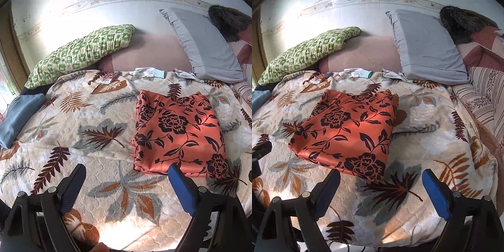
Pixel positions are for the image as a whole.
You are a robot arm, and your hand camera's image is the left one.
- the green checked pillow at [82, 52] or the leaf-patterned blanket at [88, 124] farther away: The green checked pillow.
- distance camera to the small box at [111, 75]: 22 inches.
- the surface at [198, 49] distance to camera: 16 inches.
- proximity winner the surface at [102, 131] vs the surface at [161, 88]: The surface at [102, 131].
